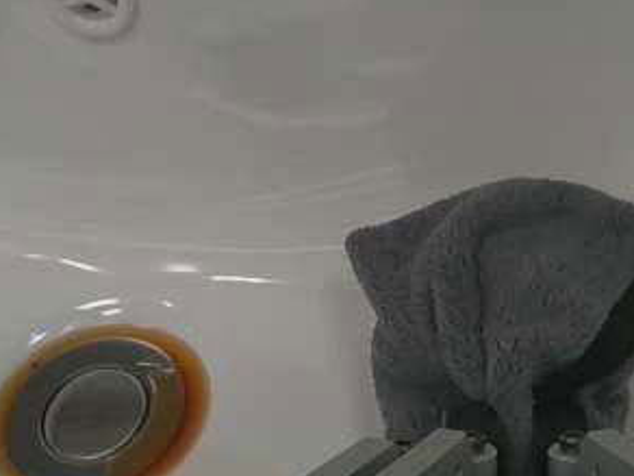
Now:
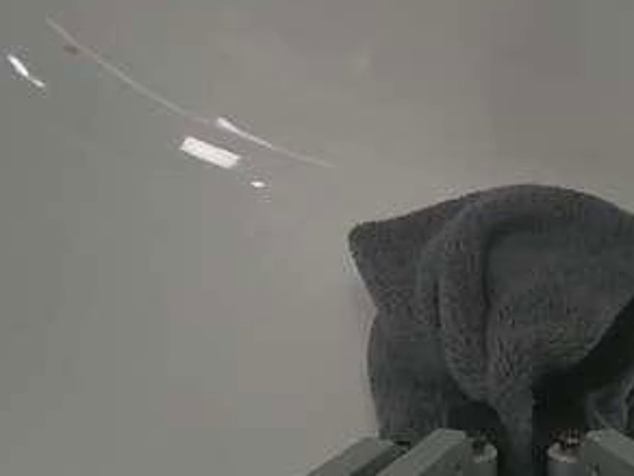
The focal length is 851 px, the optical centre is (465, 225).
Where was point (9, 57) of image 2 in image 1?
out of view
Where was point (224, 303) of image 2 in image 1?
out of view
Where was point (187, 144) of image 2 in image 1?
out of view
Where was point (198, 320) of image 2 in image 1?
out of view
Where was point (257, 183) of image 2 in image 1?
out of view
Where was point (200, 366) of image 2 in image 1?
out of view
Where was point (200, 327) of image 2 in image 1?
out of view
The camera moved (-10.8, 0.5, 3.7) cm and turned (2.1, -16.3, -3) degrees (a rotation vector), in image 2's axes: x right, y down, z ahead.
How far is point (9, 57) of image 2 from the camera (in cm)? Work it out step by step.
Match in image 1: out of view, so can't triangulate
Estimated depth ≈ 29.5 cm
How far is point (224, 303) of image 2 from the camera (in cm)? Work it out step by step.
Match in image 1: out of view, so can't triangulate
Estimated depth ≈ 29.7 cm
